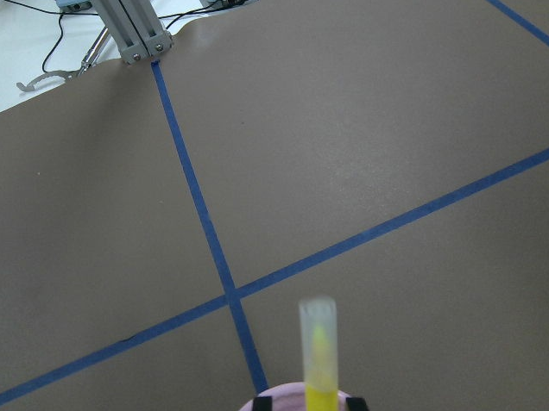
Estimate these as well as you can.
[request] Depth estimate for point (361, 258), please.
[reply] 13.1 inches
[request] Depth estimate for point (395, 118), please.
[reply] 15.8 inches
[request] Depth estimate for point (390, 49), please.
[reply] 17.8 inches
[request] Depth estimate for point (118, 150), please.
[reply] 18.3 inches
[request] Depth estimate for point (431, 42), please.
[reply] 17.5 inches
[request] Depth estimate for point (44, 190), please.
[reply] 18.0 inches
